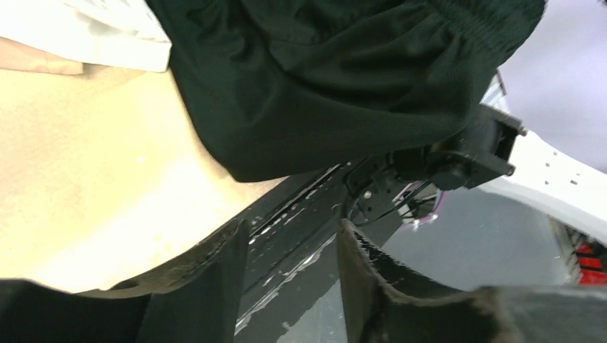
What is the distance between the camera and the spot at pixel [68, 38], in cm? 23.4 cm
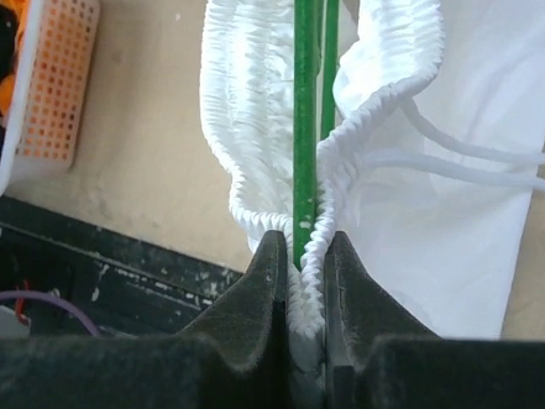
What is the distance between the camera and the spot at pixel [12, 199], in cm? 64.8 cm
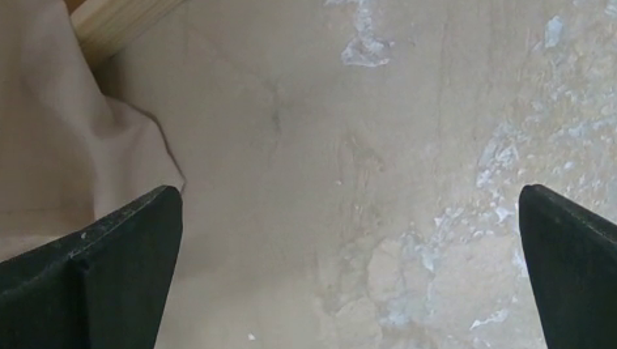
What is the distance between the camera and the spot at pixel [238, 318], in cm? 43.7 cm
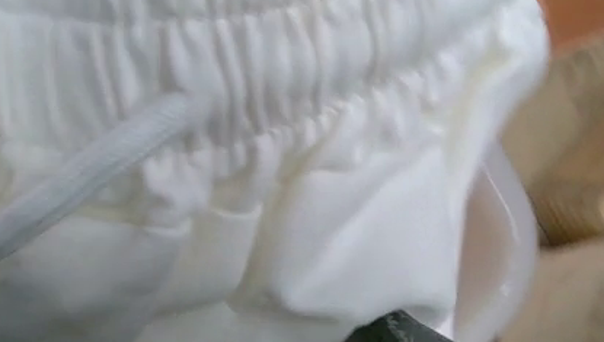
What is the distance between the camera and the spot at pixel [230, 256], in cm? 9.8 cm
